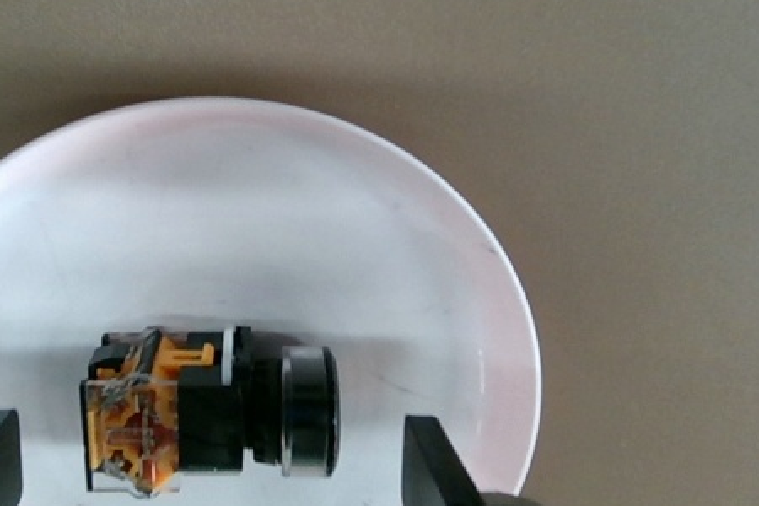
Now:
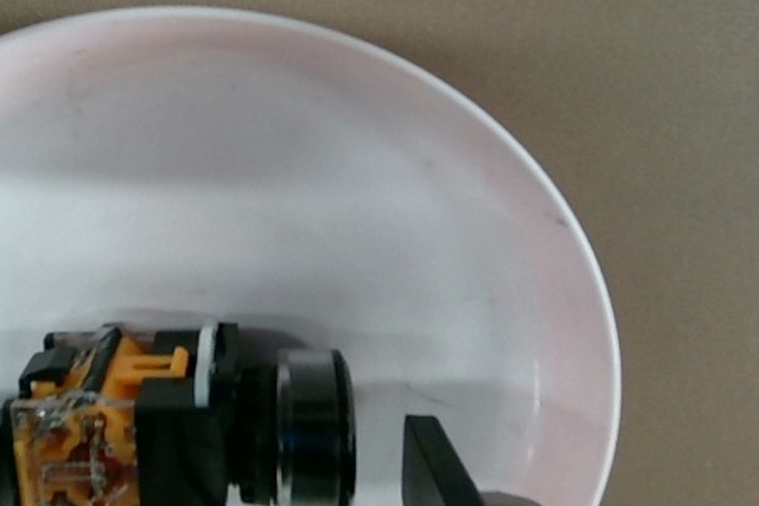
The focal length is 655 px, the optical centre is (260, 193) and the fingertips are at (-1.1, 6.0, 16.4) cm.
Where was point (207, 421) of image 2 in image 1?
[230, 397]
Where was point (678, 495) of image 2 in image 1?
[598, 468]
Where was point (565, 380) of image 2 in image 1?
[502, 373]
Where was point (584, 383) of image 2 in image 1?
[516, 376]
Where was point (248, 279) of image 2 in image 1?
[258, 291]
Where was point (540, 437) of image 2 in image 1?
[485, 419]
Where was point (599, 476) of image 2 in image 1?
[528, 449]
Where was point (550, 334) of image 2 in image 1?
[490, 337]
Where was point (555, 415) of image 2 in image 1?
[496, 401]
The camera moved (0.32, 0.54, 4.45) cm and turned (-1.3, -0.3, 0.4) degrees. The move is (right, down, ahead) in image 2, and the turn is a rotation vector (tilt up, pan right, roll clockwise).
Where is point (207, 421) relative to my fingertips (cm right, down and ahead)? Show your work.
Same point in image 1: (230, 397)
Lens distortion: small
With the camera's turn undone = (230, 397) rotated by (1.3, 0.3, -0.4) degrees = (235, 381)
Shift in y = 381 − 421 = -40 px
Pixels from centre = 381 − 193 = 188 px
Depth = (focal length × move down − pixels from centre × move ahead) / shift = (655 × 0.54 − 188 × 4.45) / (-40) = (353.7 − 836.6) / (-40) = -482.9 / (-40) = 12.1 cm
Right of the camera = (x − centre x) × depth / focal length = (207 − 260) × 12.1 / 655 = -1.0 cm
Down from the camera = (y − centre y) × depth / focal length = (421 − 193) × 12.1 / 655 = 4.2 cm
From the fingertips = (right, down, depth) − fingertips = (-1.0, 4.2, 12.1) − (-1.1, 6.0, 16.4) = (0.1, -1.8, -4.3) cm
If I closed now, would that point be between the fingertips? no
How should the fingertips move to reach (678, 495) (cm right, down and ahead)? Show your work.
Same point in image 1: (598, 468)
Lens distortion: small
With the camera's turn undone = (598, 468) rotated by (1.3, 0.3, -0.4) degrees = (601, 449)
Shift in x = 601 − 678 = -77 px
Pixels from centre = 601 − 260 = 341 px
Depth = (focal length × move right − pixels from centre × move ahead) / shift = (655 × 0.32 − 341 × 4.45) / (-77) = (209.6 − 1517.45) / (-77) = -1307.85 / (-77) = 17.0 cm
Right of the camera ≈ 11.0 cm
Down from the camera ≈ 7.9 cm
From the fingertips = (right, down, depth) − fingertips = (11.0, 7.9, 17.0) − (-1.1, 6.0, 16.4) = (12.1, 1.9, 0.6) cm
If I closed now, would that point be between the fingertips? no
